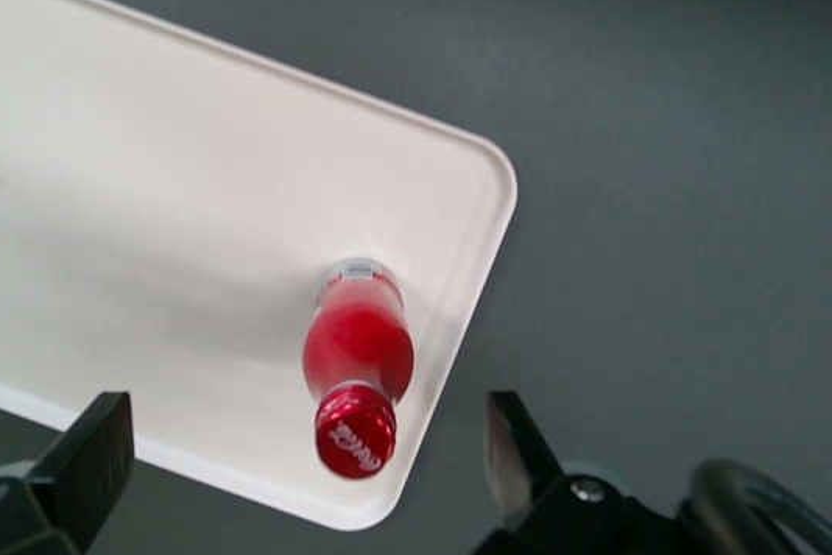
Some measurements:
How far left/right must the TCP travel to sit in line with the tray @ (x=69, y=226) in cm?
Left: 15.9 cm.
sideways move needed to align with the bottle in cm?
Right: 1.6 cm.
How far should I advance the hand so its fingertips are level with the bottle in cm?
7.3 cm.
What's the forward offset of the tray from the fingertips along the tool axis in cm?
21.8 cm.
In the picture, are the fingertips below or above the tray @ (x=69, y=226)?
Below.
